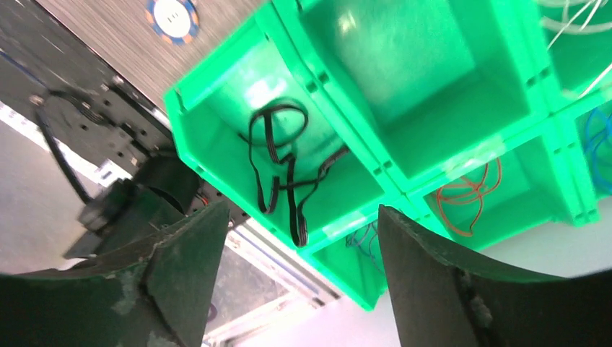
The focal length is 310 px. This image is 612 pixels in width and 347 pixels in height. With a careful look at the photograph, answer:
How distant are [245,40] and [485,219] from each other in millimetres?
335

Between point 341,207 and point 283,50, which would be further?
point 341,207

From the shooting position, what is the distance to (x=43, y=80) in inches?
11.18

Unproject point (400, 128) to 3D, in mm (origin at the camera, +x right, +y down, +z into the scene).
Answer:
(93, -46, 310)

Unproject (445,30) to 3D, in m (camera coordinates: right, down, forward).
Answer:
(0.117, -0.122, 0.264)

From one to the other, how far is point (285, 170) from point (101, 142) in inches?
7.43

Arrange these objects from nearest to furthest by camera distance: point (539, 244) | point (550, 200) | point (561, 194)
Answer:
point (561, 194)
point (550, 200)
point (539, 244)

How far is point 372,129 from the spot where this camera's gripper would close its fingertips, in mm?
112

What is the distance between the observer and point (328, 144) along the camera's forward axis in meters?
0.33

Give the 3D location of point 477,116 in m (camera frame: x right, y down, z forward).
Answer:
(0.140, -0.048, 0.256)

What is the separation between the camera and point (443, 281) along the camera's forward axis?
79 mm

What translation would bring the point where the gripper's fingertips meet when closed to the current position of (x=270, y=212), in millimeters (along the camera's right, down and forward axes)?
(-30, 17, 131)

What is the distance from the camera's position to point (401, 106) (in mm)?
303

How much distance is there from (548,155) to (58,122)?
444 mm

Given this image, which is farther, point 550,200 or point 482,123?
point 550,200

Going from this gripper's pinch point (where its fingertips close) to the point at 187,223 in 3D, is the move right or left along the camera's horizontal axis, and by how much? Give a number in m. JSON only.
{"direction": "left", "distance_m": 0.041}

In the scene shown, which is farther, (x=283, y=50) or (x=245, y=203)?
(x=245, y=203)

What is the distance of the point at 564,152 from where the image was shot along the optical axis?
243 millimetres

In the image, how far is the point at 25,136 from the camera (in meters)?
0.32

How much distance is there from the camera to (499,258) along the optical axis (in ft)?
1.21

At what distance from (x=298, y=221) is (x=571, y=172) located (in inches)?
9.22

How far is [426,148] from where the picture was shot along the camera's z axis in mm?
270

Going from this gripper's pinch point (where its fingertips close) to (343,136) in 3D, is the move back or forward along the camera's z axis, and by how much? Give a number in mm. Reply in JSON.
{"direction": "forward", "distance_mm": 85}

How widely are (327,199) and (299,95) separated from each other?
0.342ft

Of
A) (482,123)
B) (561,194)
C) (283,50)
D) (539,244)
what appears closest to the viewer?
(283,50)

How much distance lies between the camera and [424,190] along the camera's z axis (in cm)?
26.4

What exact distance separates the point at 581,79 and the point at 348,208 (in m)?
0.20
